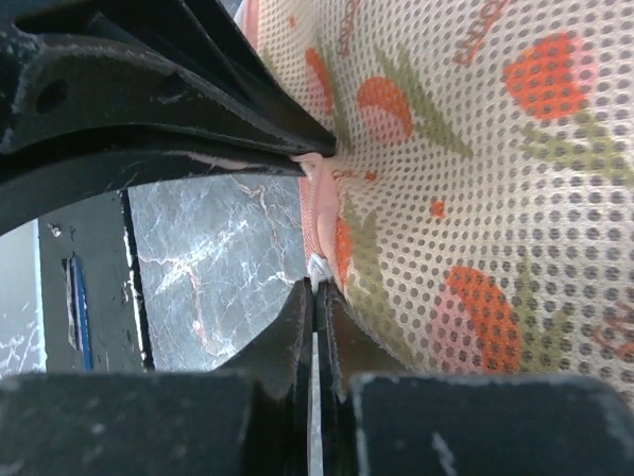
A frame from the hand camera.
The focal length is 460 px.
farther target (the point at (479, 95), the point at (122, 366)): the point at (122, 366)
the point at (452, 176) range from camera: 11.6 cm
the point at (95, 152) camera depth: 10.8 cm
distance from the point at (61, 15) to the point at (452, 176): 9.2 cm
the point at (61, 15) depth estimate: 8.7 cm
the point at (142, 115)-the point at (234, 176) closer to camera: the point at (142, 115)
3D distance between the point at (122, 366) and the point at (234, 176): 14.2 cm
